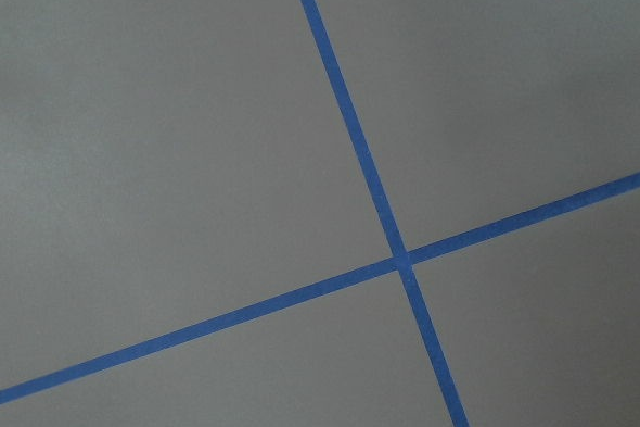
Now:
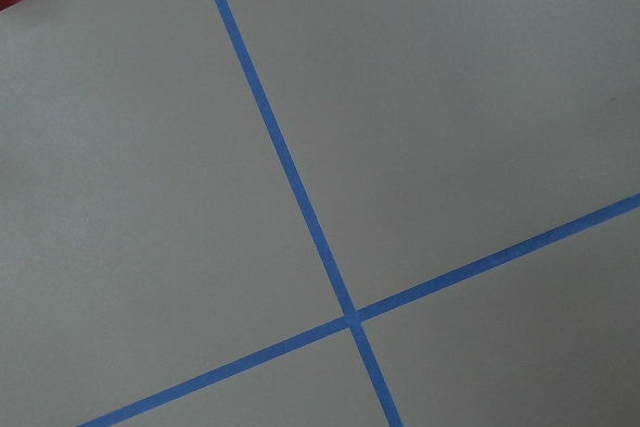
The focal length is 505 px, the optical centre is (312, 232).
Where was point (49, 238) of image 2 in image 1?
[57, 151]
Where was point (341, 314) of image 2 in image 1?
[389, 255]
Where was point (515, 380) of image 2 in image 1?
[583, 339]
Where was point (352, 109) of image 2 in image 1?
[416, 20]
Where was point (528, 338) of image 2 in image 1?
[602, 293]
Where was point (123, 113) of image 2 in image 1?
[147, 11]
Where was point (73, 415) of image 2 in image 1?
[80, 350]
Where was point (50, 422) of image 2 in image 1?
[54, 356]
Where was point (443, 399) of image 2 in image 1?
[499, 355]
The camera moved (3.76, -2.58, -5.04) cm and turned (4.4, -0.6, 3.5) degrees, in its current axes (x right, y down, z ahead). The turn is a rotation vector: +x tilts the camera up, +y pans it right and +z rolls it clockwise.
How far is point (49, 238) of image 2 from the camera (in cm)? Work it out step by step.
In image 1: (57, 151)
Lens distortion: small
With the camera's turn undone = (57, 151) rotated by (-4.4, 0.6, -3.5) degrees = (62, 206)
Shift in y = 206 - 238 = -32 px
Pixels from centre = 206 - 232 = -26 px
Depth = (focal length · move down - pixels from centre · move ahead) / shift = (505 · (-2.58) - (-26) · (-5.04)) / (-32) = (-1302.9 - 131.04) / (-32) = -1433.94 / (-32) = 44.8 cm
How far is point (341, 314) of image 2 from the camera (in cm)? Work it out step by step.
In image 1: (389, 255)
Lens distortion: small
With the camera's turn undone = (389, 255) rotated by (-4.4, 0.6, -3.5) degrees = (397, 289)
Shift in x = 397 - 341 = 56 px
Pixels from centre = 397 - 312 = 85 px
Depth = (focal length · move right - pixels from centre · move ahead) / shift = (505 · 3.76 - 85 · (-5.04)) / 56 = (1898.8 - (-428.4)) / 56 = 2327.2 / 56 = 41.6 cm
